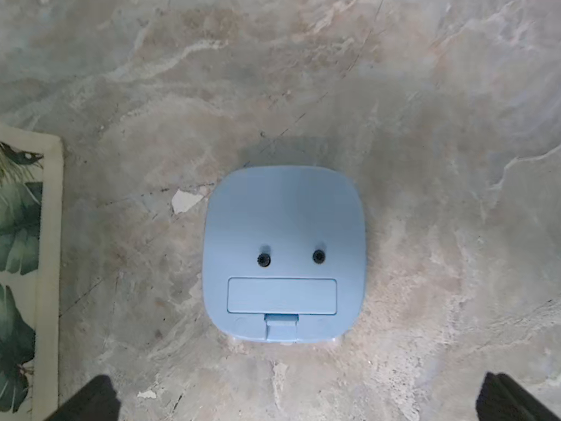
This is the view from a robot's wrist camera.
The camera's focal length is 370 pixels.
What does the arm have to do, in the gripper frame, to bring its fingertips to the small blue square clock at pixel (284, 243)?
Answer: 6 millimeters left; 29 millimeters down; 107 millimeters forward.
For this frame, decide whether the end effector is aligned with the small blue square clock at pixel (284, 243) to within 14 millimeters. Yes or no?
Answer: No.
